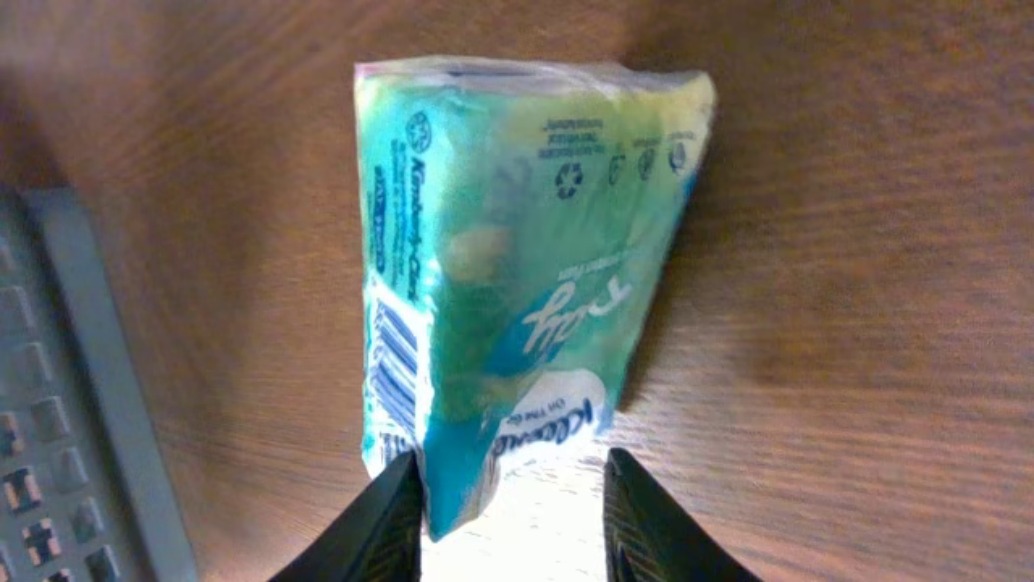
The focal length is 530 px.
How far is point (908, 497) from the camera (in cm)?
8.6
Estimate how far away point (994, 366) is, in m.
0.075
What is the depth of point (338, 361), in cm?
19.5
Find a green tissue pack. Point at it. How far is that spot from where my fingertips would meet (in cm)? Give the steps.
Where the fingertips would meet: at (513, 477), depth ≈ 9.5 cm
Green tissue pack: at (517, 243), depth ≈ 7.1 cm
Forward = object depth − fingertip depth = 7.1 − 9.5 = -2.4 cm
Right of the fingertips ≈ 0.1 cm
Down from the fingertips ≈ -4.0 cm
Straight-line distance = √(forward² + right² + down²) = √((-2.4)² + 0.1² + (-4.0)²) = 4.7 cm
